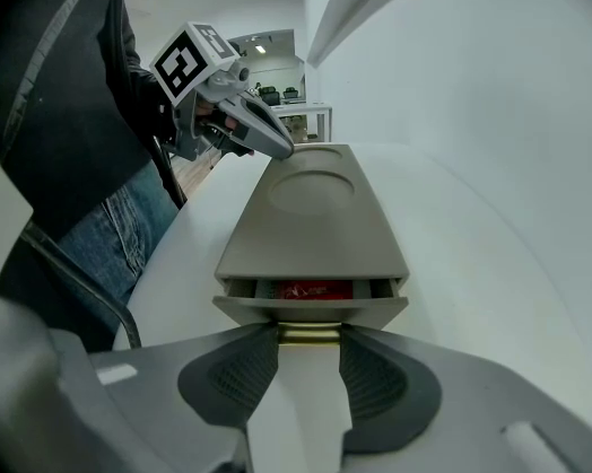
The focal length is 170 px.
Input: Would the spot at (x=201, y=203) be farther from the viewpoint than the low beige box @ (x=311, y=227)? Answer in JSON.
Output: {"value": true}
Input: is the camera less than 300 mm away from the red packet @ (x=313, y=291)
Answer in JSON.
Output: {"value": true}
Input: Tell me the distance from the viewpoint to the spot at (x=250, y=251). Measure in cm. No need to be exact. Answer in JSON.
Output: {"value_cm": 12}
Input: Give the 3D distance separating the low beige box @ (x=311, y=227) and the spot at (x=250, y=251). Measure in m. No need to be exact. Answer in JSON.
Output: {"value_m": 0.05}
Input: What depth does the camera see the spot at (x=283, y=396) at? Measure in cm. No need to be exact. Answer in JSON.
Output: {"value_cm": 10}
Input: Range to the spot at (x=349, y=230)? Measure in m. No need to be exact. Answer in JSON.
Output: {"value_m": 0.11}
